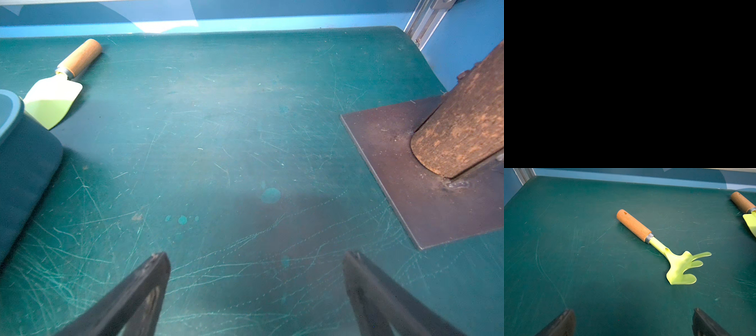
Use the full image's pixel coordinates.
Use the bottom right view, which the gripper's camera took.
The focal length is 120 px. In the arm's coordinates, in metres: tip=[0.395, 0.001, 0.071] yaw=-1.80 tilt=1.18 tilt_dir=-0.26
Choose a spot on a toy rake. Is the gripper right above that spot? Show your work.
Toy rake: at (677, 264)
Going straight down, the gripper lands at: (630, 323)
Gap right in the image ≈ 0.071 m
Gap up in the image ≈ 0.072 m
Image right, in the arm's axes = (cos(yaw), sin(yaw)) = (cos(-1.80), sin(-1.80)) = (-0.227, -0.974)
Image up, in the arm's axes = (-sin(yaw), cos(yaw)) = (0.974, -0.227)
Move = gap right × image right + gap up × image up = 0.071 × (-0.227, -0.974) + 0.072 × (0.974, -0.227) = (0.054, -0.085) m
Target = tip + move = (0.395, 0.001) + (0.054, -0.085) = (0.449, -0.084) m
Length of the move = √(0.054² + (-0.085)²) = 0.101 m
Lined up (within 0.02 m)? 0.101 ≥ 0.02, so no
